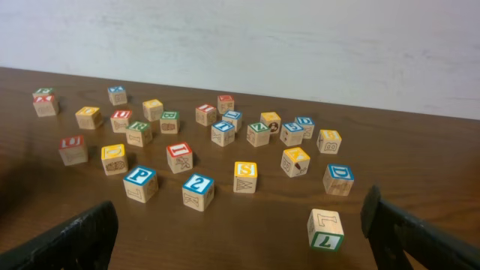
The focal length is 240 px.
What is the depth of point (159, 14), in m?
0.551
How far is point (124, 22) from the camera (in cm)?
57.0
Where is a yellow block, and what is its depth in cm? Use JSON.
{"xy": [112, 151], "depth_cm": 34.0}
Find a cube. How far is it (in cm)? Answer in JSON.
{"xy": [324, 224], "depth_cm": 25.9}
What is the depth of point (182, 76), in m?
0.619
